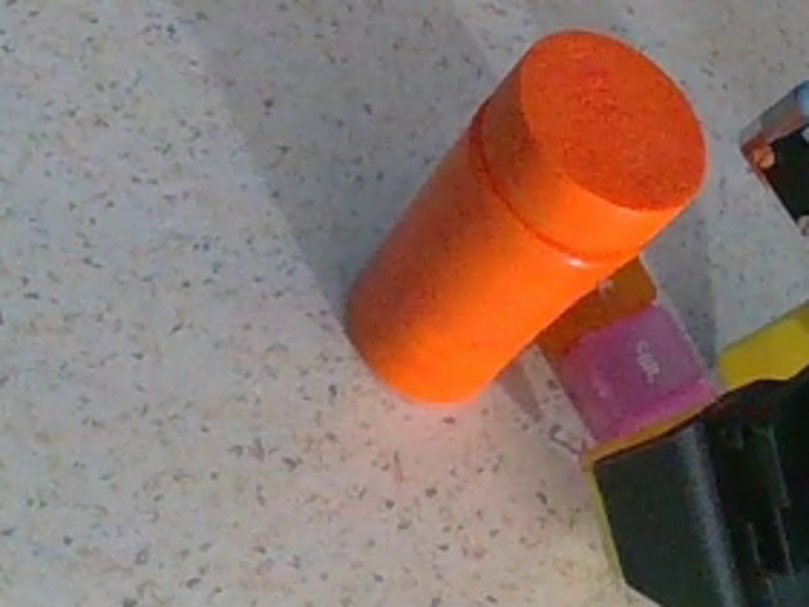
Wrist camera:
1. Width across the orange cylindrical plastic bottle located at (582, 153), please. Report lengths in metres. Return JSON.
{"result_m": 0.046}
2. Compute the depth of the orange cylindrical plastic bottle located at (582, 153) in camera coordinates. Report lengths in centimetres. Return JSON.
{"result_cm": 24.6}
